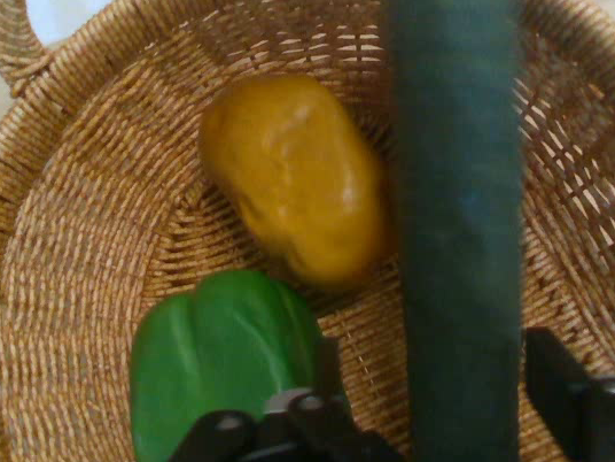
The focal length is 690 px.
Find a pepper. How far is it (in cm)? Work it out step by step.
Pixel: (223, 345)
Edge pixels: (131, 408), (305, 302)
Span in the image = √((305 - 131)² + (408 - 302)²) = 204 px
Real span ≈ 6.9 cm
Distance = focal length × real span / span in the image = 690 × 6.9 / 204 = 23.3 cm
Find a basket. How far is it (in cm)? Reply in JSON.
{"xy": [93, 217], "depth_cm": 27.8}
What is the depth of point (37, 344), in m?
0.264
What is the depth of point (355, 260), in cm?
22.7
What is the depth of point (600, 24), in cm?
20.6
